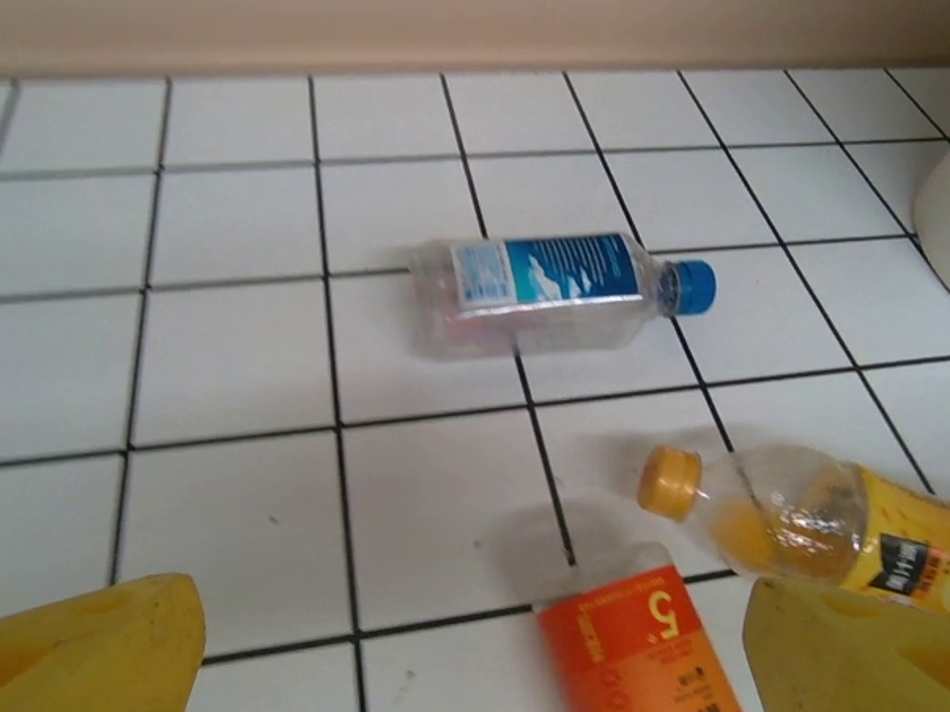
- Which way, right or left, should the view swing so the shot moves off the orange juice bottle at pixel (815, 519) and onto the red-orange labelled bottle at pixel (649, 660)?
= left
- If I want a cropped picture showing the red-orange labelled bottle at pixel (649, 660) without the orange juice bottle at pixel (815, 519), should I cut from the right or left side?
= right
